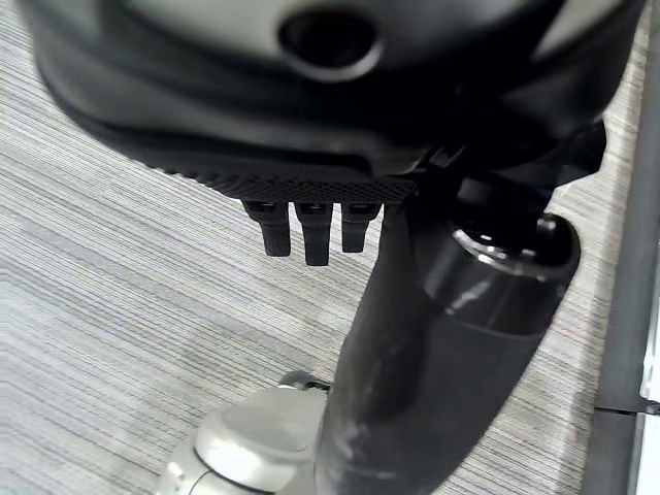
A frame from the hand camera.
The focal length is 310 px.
[request] Could you work out the distance between the spot at pixel column 417, row 432 and the spot at pixel column 329, row 430?
A) 3.6 centimeters B) 5.9 centimeters
[reply] A
[request] From where this photo was taken, how far away is the spot at pixel column 114, row 392?
A) 76.2 centimeters B) 45.2 centimeters
[reply] B
[request] How much distance separates the camera from the spot at pixel column 40, row 321?
A) 45.6 centimeters B) 12.8 centimeters C) 86.2 centimeters D) 24.2 centimeters
[reply] A
